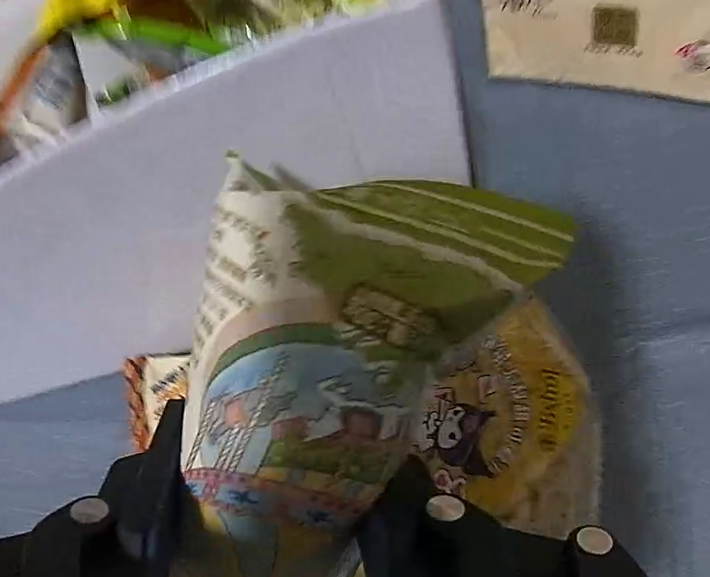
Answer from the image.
> I need to know: is the spot at (373, 82) nearer the camera than the spot at (609, 19) is?
yes
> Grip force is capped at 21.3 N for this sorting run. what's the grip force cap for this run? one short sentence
The grip force cap is 21.3 N.
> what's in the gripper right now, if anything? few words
a green and white snack packet
> What's the camera's distance to the spot at (535, 493)? Answer in meters. Leave out the unit.
0.139
> How much is the distance from the spot at (325, 171) to the spot at (120, 524)? Answer in meters. Leave out the unit.
0.104
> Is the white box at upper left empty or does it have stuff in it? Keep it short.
has colourful packets in it
> How far apart, point to point, are the spot at (527, 423) and the spot at (609, 19)? Answer in meters. Leave out the unit.
0.179
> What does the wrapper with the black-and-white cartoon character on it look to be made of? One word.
Plastic
